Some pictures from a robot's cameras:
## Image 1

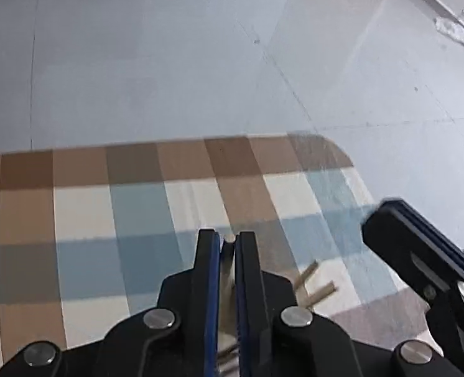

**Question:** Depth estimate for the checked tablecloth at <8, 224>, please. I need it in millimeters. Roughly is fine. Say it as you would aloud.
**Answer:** Three hundred forty-six millimetres

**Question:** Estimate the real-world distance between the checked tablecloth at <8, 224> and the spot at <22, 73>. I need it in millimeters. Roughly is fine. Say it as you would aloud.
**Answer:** Seven hundred fifty-seven millimetres

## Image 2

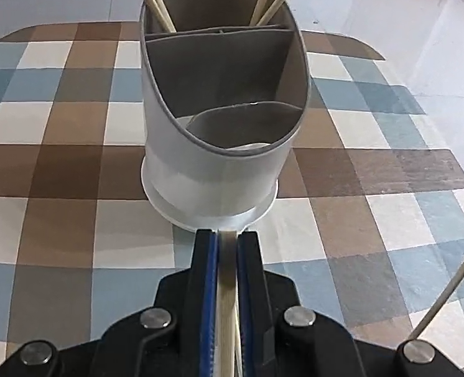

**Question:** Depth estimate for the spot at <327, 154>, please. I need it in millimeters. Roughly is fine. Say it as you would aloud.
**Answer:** Three hundred ninety-five millimetres

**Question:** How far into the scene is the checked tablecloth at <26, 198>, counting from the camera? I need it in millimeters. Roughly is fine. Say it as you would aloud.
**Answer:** Two hundred ninety-eight millimetres

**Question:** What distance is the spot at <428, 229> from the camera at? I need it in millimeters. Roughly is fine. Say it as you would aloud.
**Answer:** Three hundred fifty-four millimetres

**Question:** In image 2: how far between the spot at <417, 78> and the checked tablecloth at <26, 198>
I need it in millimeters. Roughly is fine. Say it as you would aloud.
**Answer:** One thousand three hundred forty-six millimetres

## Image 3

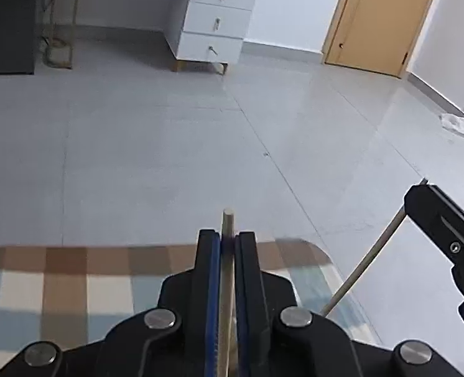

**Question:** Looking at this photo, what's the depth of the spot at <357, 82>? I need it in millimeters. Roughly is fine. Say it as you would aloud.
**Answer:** Two thousand five hundred eighty-eight millimetres

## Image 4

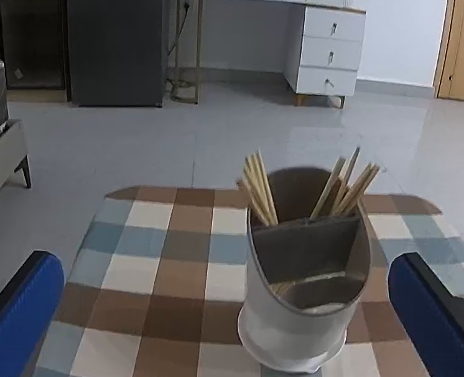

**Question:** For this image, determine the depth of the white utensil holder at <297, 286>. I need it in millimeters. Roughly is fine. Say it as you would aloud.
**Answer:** Three hundred fifteen millimetres

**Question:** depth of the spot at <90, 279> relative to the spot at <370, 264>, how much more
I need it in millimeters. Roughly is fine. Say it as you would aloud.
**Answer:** One hundred twenty-one millimetres

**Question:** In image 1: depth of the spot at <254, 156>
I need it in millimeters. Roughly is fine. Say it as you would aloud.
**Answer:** Five hundred one millimetres

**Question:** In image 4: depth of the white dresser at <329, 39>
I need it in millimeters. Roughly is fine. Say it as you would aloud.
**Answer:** One thousand eight hundred thirty-two millimetres

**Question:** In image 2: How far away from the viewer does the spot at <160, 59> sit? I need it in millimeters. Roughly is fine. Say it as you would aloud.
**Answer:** Two hundred twenty-seven millimetres

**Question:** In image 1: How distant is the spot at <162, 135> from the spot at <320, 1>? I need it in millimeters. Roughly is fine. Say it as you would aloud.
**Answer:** One thousand three hundred twenty-one millimetres

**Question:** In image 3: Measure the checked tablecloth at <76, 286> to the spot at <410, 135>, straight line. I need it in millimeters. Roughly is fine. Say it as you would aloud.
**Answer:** Two thousand one hundred millimetres

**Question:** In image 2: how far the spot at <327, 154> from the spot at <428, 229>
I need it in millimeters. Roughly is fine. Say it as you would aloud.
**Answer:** One hundred thirty-four millimetres

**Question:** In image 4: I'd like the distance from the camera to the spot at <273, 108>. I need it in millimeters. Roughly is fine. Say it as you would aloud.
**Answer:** Two thousand fifteen millimetres

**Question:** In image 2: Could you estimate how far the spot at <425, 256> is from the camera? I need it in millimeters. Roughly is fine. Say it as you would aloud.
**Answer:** Three hundred thirty-three millimetres

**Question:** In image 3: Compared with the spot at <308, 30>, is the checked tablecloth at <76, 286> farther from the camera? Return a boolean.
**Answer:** False

